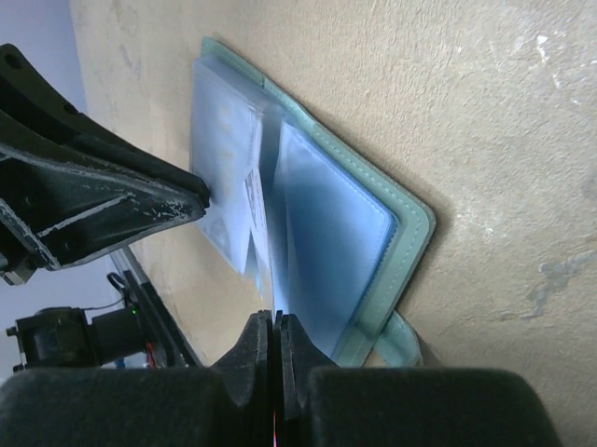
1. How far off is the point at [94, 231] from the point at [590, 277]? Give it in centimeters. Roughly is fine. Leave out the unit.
21
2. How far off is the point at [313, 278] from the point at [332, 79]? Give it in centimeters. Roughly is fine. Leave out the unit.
8
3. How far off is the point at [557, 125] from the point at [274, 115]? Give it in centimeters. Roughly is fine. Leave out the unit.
10
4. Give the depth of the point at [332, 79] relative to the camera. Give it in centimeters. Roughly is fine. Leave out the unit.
14
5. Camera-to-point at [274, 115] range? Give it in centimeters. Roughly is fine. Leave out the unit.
16
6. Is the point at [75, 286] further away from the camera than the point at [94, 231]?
yes
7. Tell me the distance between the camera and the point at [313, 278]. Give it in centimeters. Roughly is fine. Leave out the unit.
17
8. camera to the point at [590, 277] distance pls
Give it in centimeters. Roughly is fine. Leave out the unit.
9
